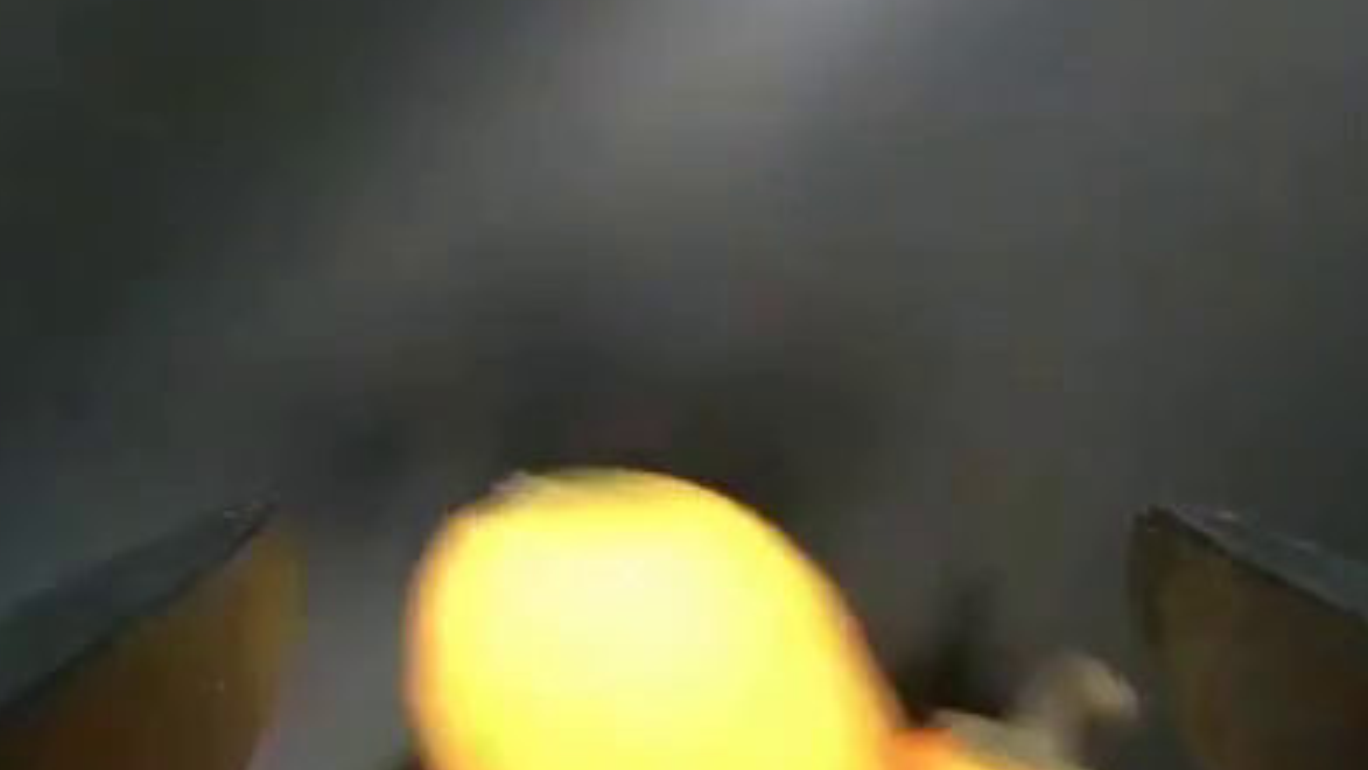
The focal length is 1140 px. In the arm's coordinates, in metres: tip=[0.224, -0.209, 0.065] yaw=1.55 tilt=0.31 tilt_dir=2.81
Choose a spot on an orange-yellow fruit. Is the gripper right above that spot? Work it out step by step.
Orange-yellow fruit: pixel (652, 698)
Going straight down, the gripper lands at: (669, 486)
Gap right in the picture ≈ -0.005 m
Gap up in the picture ≈ -0.023 m
Picture right, in the arm's axes = (cos(yaw), sin(yaw)) = (cos(1.55), sin(1.55)) = (0.021, 1.000)
Picture up, in the arm's axes = (-sin(yaw), cos(yaw)) = (-1.000, 0.021)
Move = gap right * picture right + gap up * picture up = -0.005 * (0.021, 1.000) + (-0.023) * (-1.000, 0.021) = (0.023, -0.005) m
New position = tip + move = (0.224, -0.209) + (0.023, -0.005) = (0.247, -0.214) m
Length of the move = sqrt(0.023^2 + (-0.005)^2) = 0.024 m
Lined up (within 0.02 m)? 0.024 >= 0.02, so no
